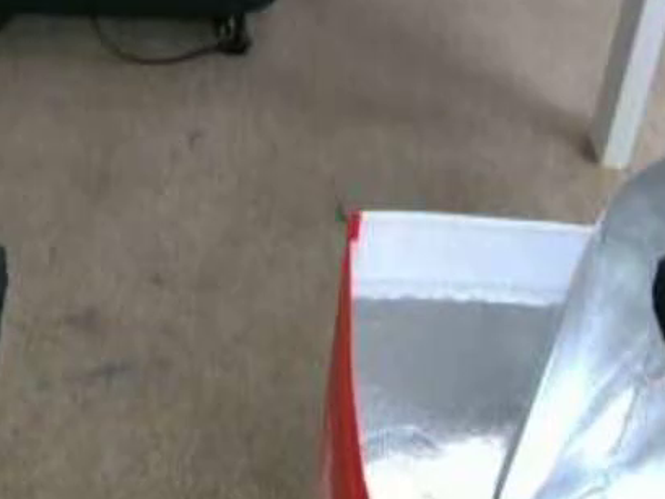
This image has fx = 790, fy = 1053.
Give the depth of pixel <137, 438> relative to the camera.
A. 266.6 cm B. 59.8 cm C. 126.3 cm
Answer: B
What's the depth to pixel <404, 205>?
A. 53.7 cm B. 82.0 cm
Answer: B
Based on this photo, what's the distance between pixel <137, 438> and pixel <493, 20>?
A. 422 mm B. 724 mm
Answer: B
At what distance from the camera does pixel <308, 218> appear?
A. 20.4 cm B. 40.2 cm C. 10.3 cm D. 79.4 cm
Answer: D
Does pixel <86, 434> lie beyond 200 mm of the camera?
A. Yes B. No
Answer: A
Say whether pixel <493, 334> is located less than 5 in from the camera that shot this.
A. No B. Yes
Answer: A
